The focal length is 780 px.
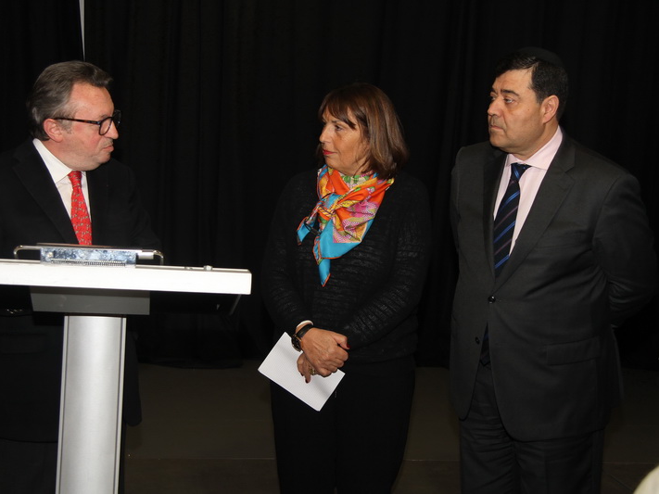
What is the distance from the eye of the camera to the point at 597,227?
2.29 meters

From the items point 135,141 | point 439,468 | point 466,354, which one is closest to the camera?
point 466,354

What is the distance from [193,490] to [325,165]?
171 cm

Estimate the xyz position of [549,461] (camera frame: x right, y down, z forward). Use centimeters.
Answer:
(66, 65, 236)

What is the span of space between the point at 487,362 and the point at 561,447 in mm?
331

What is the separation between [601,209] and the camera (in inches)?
90.1

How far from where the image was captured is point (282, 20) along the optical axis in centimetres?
551

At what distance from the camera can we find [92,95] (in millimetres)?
2189

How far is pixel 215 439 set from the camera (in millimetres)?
4103

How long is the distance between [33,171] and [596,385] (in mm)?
1760

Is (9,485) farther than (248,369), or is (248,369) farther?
(248,369)

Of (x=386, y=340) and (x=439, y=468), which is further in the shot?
(x=439, y=468)

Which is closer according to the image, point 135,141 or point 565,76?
point 565,76

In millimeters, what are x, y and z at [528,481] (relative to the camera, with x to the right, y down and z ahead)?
(611, 719, 2395)

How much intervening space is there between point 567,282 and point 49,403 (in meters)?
1.52

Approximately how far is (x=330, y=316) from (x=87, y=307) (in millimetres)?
1037

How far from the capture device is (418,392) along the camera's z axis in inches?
202

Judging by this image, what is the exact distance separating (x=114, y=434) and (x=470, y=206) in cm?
138

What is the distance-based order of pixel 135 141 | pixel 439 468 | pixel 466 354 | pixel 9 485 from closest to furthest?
pixel 9 485 < pixel 466 354 < pixel 439 468 < pixel 135 141

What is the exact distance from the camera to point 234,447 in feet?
13.2

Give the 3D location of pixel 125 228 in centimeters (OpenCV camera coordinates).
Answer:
(-60, -5, 229)

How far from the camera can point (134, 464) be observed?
370cm

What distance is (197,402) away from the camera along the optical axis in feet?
15.5
